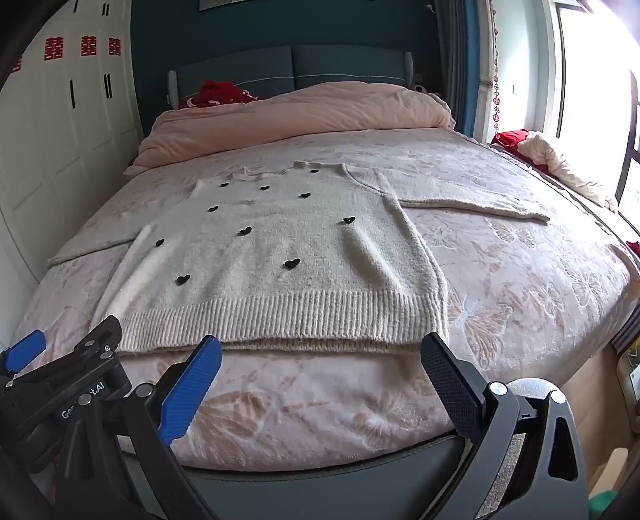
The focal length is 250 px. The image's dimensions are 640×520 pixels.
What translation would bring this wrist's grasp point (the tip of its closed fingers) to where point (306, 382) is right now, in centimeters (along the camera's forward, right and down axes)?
(7.4, -1.5, 6.4)

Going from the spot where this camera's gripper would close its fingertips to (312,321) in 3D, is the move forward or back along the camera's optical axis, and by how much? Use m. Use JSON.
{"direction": "forward", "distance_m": 0.106}

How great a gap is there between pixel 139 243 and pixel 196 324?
0.917 feet

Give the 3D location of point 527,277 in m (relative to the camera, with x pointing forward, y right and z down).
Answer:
(0.274, 0.306, 0.012)

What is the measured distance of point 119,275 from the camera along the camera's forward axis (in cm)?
30.6

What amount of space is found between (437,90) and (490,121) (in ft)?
2.075

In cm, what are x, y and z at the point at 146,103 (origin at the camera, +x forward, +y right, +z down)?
(136.6, -151.7, -142.9)

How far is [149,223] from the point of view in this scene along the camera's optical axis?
44.9 centimetres

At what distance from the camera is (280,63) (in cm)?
134.4

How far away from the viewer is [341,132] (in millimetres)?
1013

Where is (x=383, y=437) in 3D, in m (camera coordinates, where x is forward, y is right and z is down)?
(0.175, 0.053, 0.146)

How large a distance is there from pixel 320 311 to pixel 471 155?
3.120ft

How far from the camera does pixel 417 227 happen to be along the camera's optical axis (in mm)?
383

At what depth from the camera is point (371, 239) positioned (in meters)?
0.335

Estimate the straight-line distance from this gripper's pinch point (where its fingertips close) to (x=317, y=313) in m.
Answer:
0.114

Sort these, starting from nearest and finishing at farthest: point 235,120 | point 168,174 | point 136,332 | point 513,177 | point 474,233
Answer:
point 136,332 < point 474,233 < point 513,177 < point 168,174 < point 235,120

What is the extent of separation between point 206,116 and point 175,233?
2.893ft

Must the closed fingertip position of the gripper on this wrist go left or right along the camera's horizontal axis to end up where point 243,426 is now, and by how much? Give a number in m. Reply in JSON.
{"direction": "left", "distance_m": 0.069}

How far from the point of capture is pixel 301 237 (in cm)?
35.2

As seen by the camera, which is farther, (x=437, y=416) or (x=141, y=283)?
(x=141, y=283)

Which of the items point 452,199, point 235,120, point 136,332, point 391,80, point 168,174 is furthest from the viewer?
point 391,80

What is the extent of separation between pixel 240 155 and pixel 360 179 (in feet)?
1.772

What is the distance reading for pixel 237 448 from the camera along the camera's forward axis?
16.4 centimetres

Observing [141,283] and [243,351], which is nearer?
[243,351]

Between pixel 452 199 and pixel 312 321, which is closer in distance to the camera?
pixel 312 321

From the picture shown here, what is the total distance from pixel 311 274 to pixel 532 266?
0.347 m

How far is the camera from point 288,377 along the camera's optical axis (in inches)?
8.13
